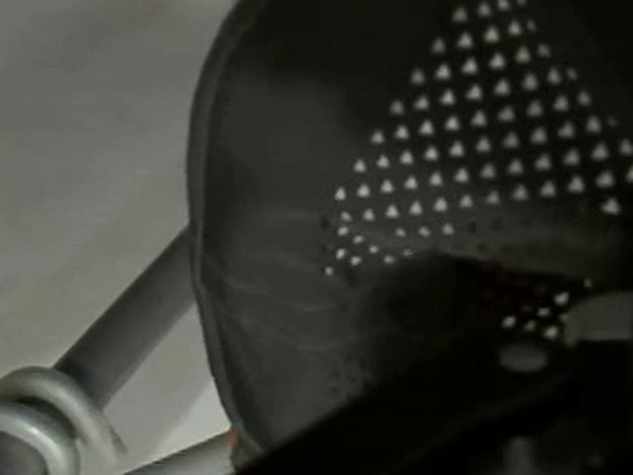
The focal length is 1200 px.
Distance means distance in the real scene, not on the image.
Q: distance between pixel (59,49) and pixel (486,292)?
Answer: 0.751 m
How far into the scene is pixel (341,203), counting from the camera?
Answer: 0.172 m
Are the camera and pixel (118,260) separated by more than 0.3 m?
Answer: yes
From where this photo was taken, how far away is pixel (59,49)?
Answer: 0.877 m
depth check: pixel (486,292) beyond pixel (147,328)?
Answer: no
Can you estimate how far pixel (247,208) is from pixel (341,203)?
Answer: 0.014 m
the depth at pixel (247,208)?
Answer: 0.177 m
